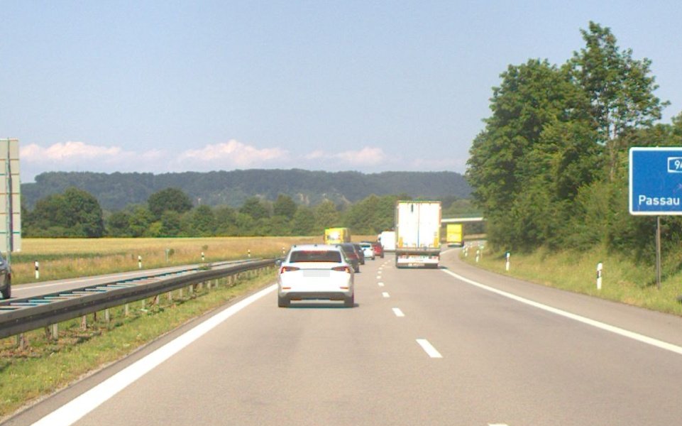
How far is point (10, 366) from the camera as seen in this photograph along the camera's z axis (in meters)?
26.9

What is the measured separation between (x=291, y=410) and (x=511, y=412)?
193 centimetres

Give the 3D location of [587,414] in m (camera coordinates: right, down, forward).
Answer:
(2.12, 1.73, 20.97)

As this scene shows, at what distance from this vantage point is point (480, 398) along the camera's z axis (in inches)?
908

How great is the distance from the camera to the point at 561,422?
66.4ft

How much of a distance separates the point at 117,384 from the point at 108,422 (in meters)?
5.38

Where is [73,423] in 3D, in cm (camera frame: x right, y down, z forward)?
(-213, 167, 1937)

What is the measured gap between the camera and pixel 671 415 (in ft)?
69.0

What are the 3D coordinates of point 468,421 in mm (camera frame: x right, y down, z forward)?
(1050, 1706, 19995)

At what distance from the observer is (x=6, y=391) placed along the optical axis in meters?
22.4

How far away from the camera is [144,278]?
4793cm

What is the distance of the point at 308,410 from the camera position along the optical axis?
21.4m

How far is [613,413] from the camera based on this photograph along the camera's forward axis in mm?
21169

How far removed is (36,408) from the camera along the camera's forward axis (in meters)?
21.4
